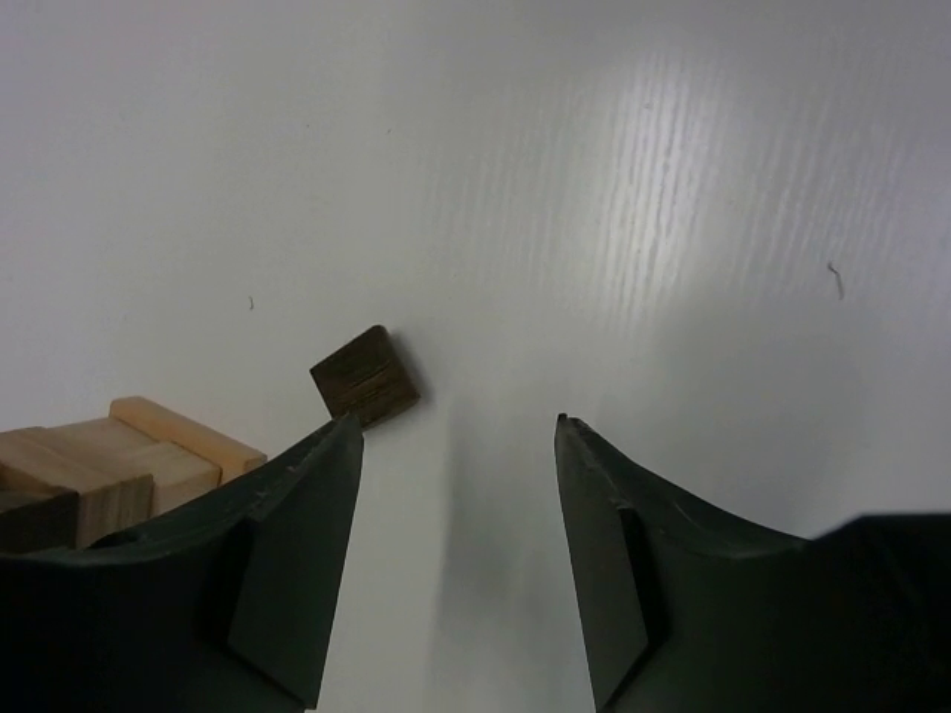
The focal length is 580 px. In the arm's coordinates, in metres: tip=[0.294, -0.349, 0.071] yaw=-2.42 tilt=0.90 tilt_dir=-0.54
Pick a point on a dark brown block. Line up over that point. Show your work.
Dark brown block: pixel (361, 379)
Where the gripper would land: (524, 404)
Error right in the picture ≈ -0.054 m
Error up in the picture ≈ 0.009 m
Picture right, in the arm's axes = (cos(yaw), sin(yaw)) = (cos(-2.42), sin(-2.42)) = (-0.751, -0.661)
Picture up, in the arm's axes = (-sin(yaw), cos(yaw)) = (0.661, -0.751)
Move = error right × picture right + error up × picture up = -0.054 × (-0.751, -0.661) + 0.009 × (0.661, -0.751) = (0.047, 0.029) m
New position = tip + move = (0.294, -0.349) + (0.047, 0.029) = (0.341, -0.320) m
Distance to move = √(0.047² + 0.029²) = 0.055 m
Lined up before moving (within 0.02 m)? 0.055 ≥ 0.02, so no
